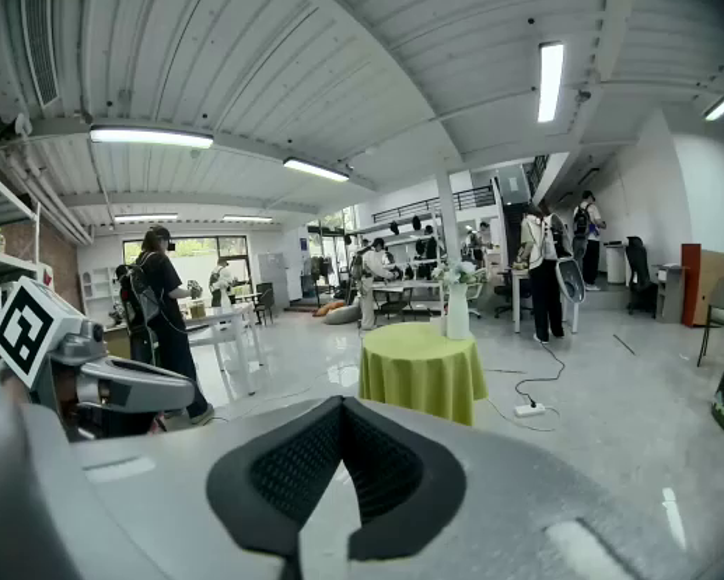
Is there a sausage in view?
no
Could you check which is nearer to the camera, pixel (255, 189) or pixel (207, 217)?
pixel (255, 189)
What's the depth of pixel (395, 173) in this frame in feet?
roughly 12.8 ft
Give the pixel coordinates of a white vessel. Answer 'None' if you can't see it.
(455, 311)
